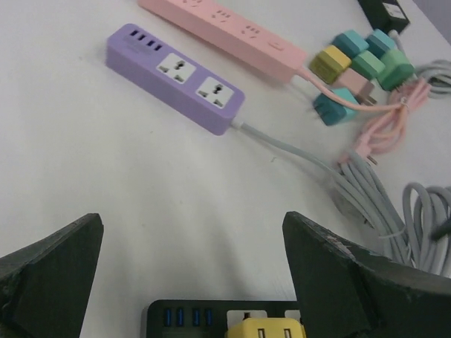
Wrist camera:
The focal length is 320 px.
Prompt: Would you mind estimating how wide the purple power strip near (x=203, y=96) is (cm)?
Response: about 5.6 cm

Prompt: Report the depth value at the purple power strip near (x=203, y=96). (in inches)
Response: about 13.4 in

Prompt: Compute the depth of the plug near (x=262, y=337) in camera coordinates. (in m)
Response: about 0.198 m

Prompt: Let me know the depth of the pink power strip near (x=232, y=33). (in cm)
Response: about 38.4 cm

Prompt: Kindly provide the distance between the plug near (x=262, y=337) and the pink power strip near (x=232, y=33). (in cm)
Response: about 33.1 cm

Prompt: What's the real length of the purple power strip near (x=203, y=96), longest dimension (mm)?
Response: about 157 mm

